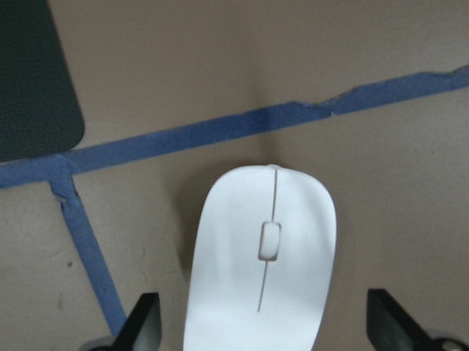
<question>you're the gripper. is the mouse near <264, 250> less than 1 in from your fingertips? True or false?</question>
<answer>false</answer>
